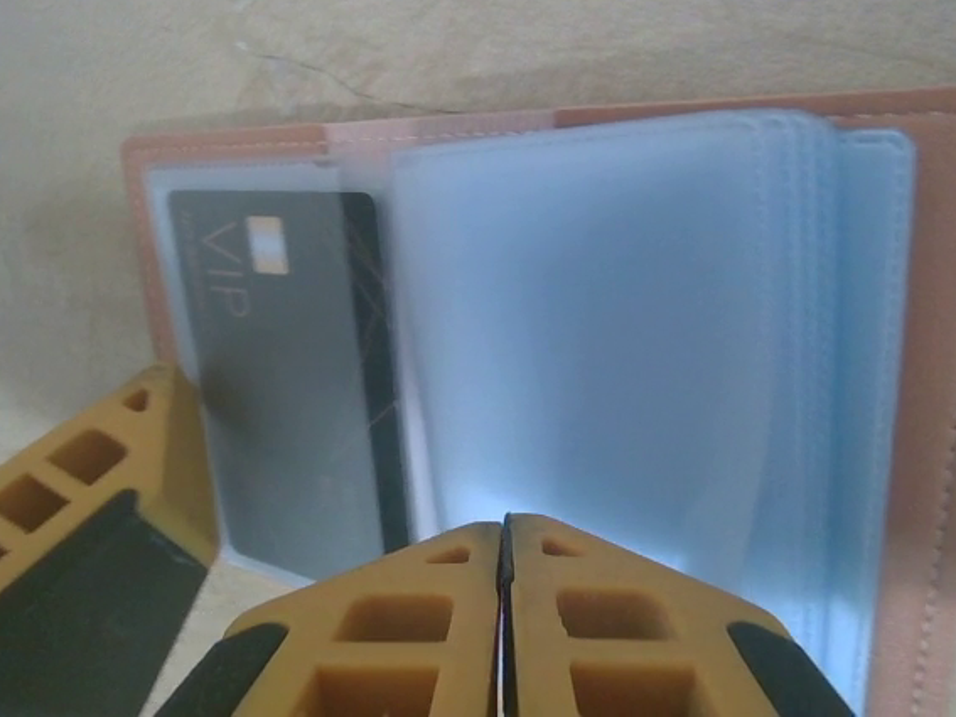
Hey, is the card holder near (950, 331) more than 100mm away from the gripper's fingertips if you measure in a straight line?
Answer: No.
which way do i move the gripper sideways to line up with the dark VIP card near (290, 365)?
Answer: Left.
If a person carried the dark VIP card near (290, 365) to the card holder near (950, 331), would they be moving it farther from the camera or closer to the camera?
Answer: Closer.
